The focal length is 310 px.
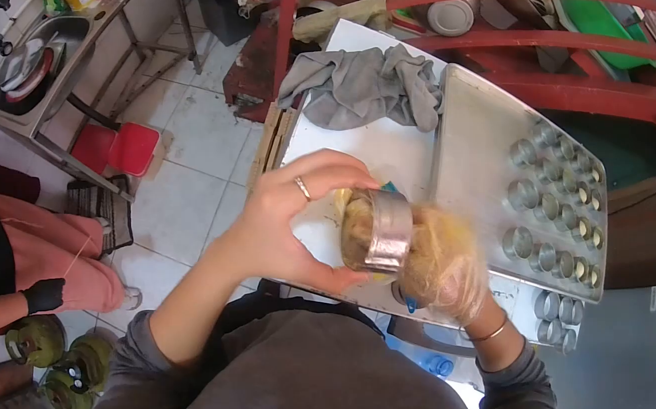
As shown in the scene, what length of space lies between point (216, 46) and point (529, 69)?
1.435 m

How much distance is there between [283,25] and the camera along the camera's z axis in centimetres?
74.8

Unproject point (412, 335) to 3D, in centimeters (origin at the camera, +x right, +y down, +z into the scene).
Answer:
(14.6, 22.0, 47.3)

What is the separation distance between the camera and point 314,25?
727 mm

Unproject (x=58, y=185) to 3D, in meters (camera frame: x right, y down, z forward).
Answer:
(-1.202, -0.102, 0.980)

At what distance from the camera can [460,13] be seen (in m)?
0.569

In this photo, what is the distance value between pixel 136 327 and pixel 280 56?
830mm

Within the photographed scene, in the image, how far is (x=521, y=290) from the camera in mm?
517

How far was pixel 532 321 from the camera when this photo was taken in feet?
1.688

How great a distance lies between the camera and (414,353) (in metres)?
0.823

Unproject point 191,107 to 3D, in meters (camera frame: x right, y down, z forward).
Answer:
(-0.637, -0.468, 1.302)

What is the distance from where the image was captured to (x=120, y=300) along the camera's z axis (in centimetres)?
99.1

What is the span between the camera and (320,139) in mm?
492

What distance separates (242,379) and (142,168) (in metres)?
1.132

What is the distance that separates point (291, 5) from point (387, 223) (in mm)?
721

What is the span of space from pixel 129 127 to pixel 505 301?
139.6cm

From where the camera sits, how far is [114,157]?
102.9cm

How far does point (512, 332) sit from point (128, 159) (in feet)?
4.292
